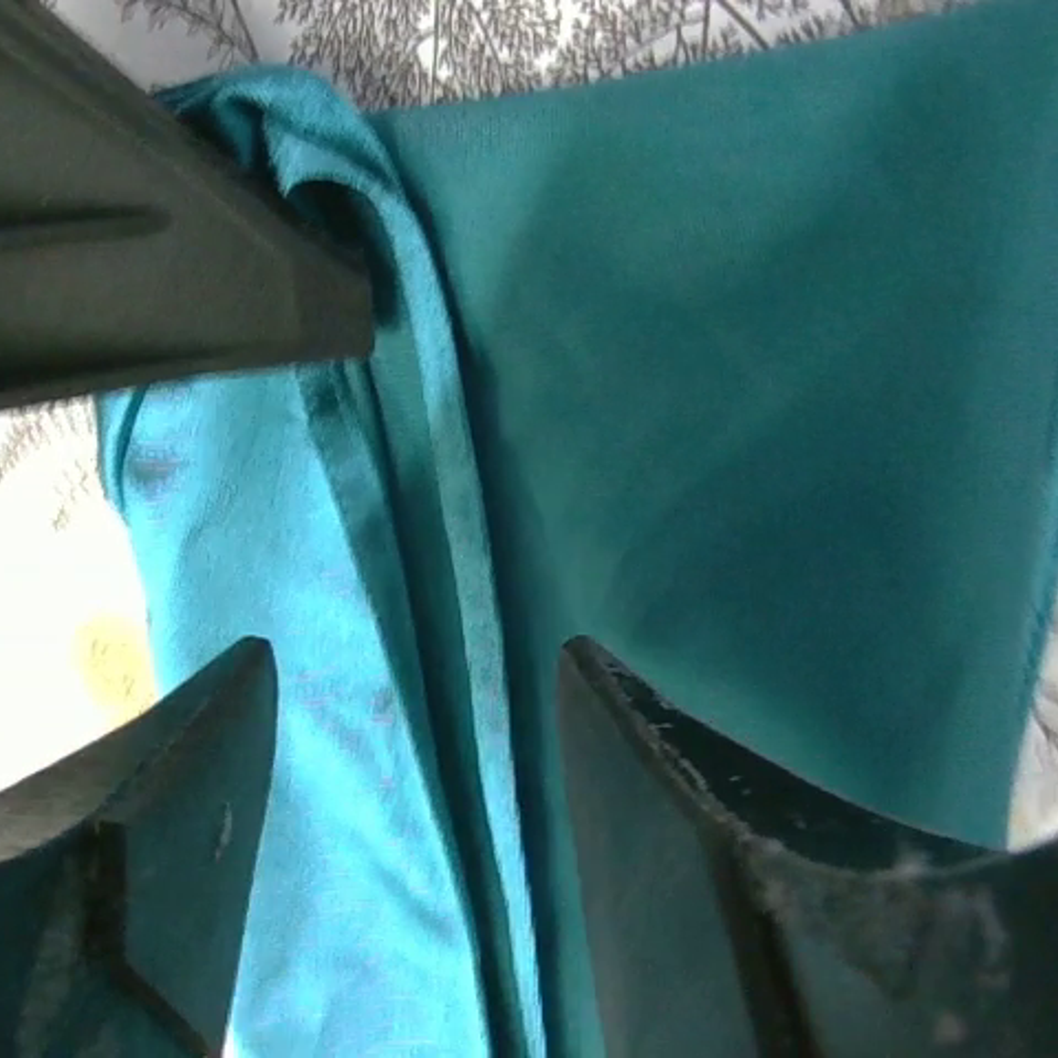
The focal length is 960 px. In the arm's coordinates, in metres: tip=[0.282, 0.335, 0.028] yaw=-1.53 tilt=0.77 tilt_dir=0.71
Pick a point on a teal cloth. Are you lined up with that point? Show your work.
Teal cloth: at (699, 439)
Spot straight below the gripper: (461, 624)
Gap right in the picture ≈ 0.036 m
Gap up in the picture ≈ 0.035 m
Picture right, in the arm's axes = (cos(yaw), sin(yaw)) = (cos(-1.53), sin(-1.53)) = (0.041, -0.999)
Picture up, in the arm's axes = (-sin(yaw), cos(yaw)) = (0.999, 0.041)
Move = gap right × picture right + gap up × picture up = 0.036 × (0.041, -0.999) + 0.035 × (0.999, 0.041) = (0.036, -0.035) m
Target = tip + move = (0.282, 0.335) + (0.036, -0.035) = (0.318, 0.300) m
Length of the move = √(0.036² + (-0.035)²) = 0.050 m
Lined up (within 0.02 m)? 0.050 ≥ 0.02, so no
